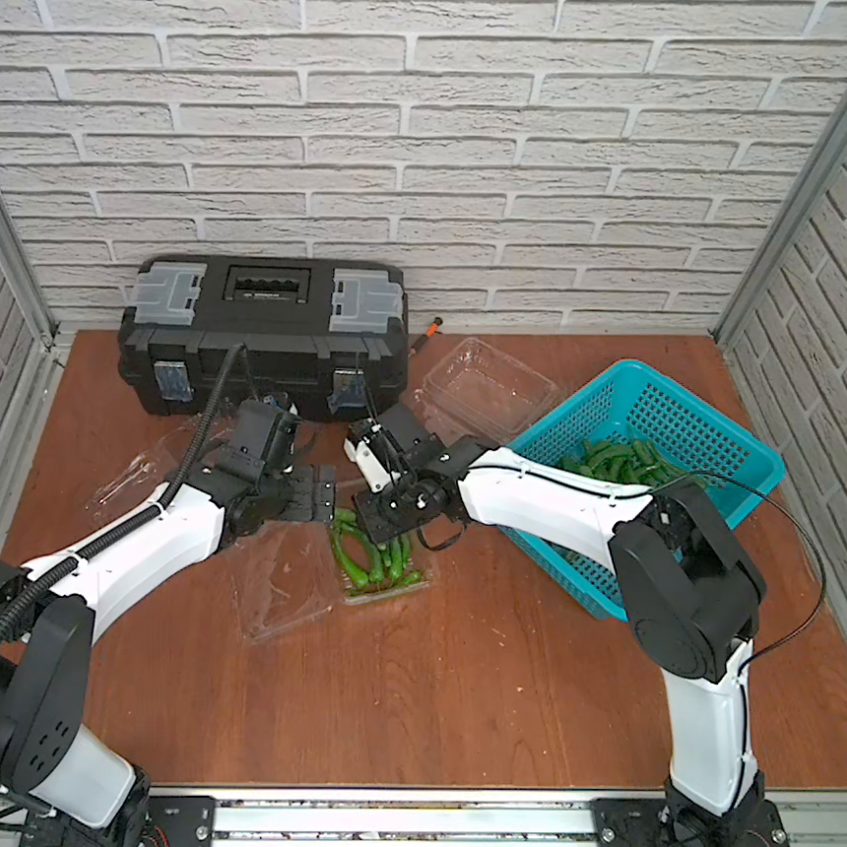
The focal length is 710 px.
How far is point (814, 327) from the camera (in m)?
1.04
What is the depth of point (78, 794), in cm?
58.0
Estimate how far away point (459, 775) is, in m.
0.80
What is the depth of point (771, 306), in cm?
115.7
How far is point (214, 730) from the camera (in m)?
0.83
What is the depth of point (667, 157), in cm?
102.6
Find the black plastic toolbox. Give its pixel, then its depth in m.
(200, 330), 0.988 m
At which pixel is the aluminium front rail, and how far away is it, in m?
(263, 838), 0.767 m
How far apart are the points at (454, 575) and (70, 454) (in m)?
0.60
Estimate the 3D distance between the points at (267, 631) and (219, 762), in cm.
15.5
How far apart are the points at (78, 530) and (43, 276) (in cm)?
45.7
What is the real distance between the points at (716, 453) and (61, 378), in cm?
100.6
